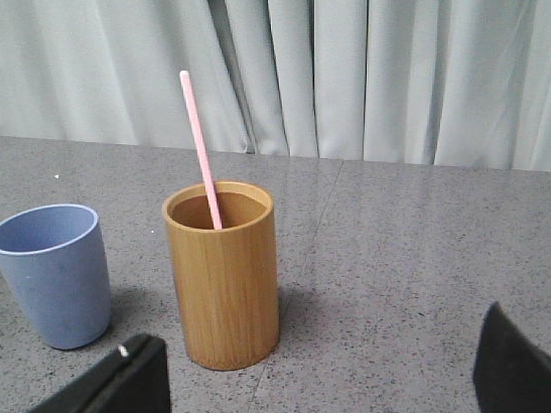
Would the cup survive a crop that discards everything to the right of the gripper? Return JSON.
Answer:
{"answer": "yes"}
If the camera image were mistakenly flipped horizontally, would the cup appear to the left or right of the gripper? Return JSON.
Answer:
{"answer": "right"}
